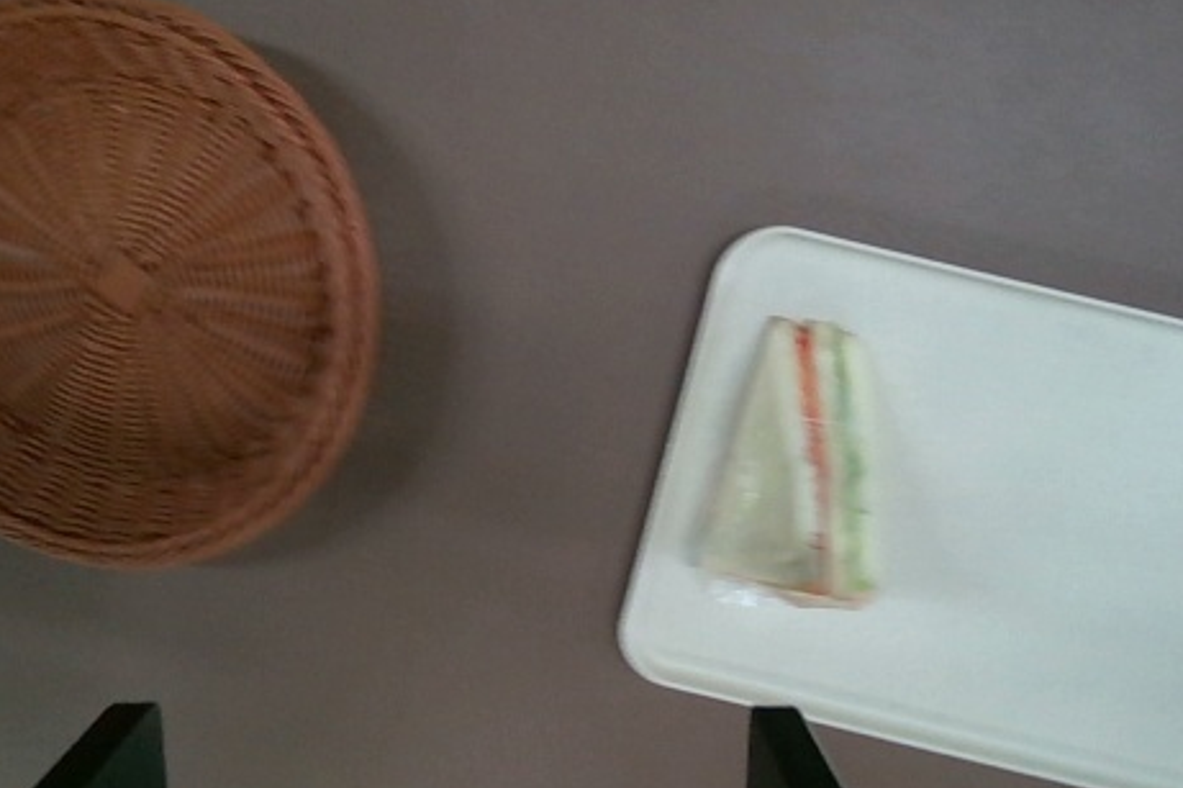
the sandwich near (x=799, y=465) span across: 76 mm
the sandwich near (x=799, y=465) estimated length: 152 mm
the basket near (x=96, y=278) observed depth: 545 mm
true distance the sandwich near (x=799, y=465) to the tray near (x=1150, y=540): 191 mm
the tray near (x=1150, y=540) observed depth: 527 mm
